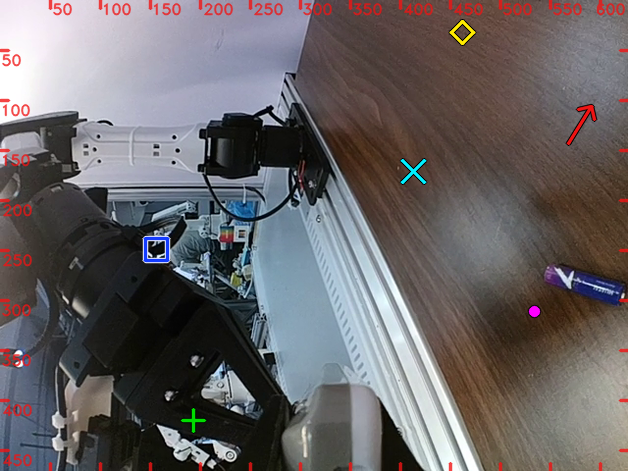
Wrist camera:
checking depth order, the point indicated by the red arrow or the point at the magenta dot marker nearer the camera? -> point indicated by the red arrow
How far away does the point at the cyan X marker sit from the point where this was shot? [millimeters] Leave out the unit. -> 254
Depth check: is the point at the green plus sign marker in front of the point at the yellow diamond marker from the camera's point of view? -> Yes.
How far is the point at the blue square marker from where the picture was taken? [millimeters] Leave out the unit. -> 172
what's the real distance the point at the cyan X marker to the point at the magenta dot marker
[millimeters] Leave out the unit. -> 144
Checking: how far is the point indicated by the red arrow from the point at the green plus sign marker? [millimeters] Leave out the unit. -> 232
